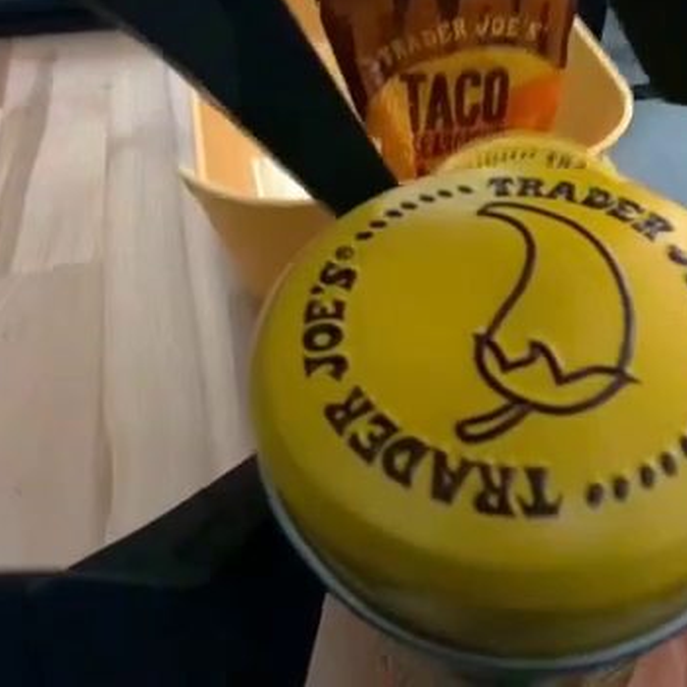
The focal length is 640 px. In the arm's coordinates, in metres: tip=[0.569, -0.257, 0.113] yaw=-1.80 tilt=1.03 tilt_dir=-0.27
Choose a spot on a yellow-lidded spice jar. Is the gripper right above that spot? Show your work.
Yellow-lidded spice jar: pixel (527, 442)
Where the gripper would land: (491, 444)
Offset right in the image ≈ -0.005 m, ignoring height (the point only appears right of the landing spot because of the viewpoint)
Offset up in the image ≈ -0.026 m
Image right, in the arm's axes = (cos(yaw), sin(yaw)) = (cos(-1.80), sin(-1.80)) = (-0.227, -0.974)
Image up, in the arm's axes = (-sin(yaw), cos(yaw)) = (0.974, -0.227)
Move = offset right * image right + offset up * image up = -0.005 * (-0.227, -0.974) + (-0.026) * (0.974, -0.227) = (-0.024, 0.011) m
New position = tip + move = (0.569, -0.257) + (-0.024, 0.011) = (0.545, -0.246) m
Distance to move = sqrt((-0.024)^2 + 0.011^2) = 0.026 m
Lined up (within 0.02 m)? 0.026 >= 0.02, so no
